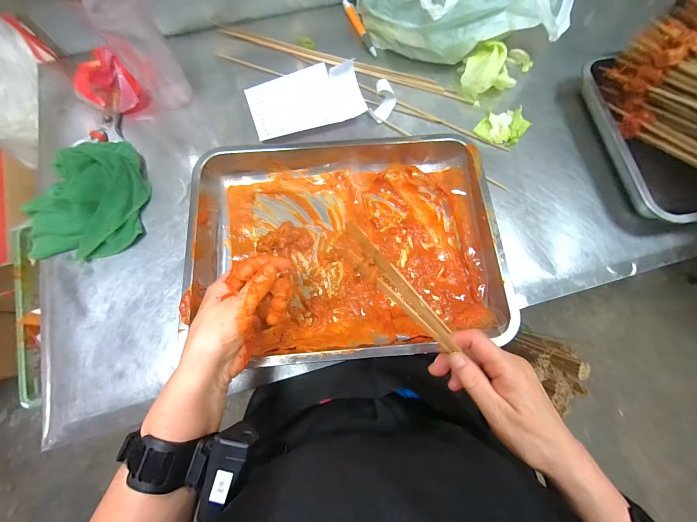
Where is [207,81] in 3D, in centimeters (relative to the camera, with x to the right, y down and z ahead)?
(-23.6, -30.1, 49.7)

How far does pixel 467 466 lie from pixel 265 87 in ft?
1.812

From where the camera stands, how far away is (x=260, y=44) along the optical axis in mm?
511

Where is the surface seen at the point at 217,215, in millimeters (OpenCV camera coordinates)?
(-182, -64, 412)

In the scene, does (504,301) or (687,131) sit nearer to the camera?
(504,301)

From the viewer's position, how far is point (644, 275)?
3.478 feet

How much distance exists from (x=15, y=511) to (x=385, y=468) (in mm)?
1449

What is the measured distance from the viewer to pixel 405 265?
0.407 m

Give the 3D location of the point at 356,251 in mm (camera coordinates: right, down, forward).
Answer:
(12, -13, 411)

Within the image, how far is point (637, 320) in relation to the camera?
1033 millimetres

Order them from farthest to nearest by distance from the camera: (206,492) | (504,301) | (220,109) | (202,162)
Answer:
(220,109)
(202,162)
(504,301)
(206,492)

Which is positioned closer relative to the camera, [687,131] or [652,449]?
[687,131]

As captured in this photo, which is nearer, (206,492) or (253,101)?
(206,492)

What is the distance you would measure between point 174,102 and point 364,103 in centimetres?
30.7

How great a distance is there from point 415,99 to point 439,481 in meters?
0.562

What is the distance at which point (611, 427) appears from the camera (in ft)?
3.162

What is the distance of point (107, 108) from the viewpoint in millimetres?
458

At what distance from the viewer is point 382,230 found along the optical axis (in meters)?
0.424

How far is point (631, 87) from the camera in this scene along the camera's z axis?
1.416ft

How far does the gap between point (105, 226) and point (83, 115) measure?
198mm

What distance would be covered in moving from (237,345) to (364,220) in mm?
240

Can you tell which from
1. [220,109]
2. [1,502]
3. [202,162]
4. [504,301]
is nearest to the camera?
[504,301]

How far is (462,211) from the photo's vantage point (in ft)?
1.365
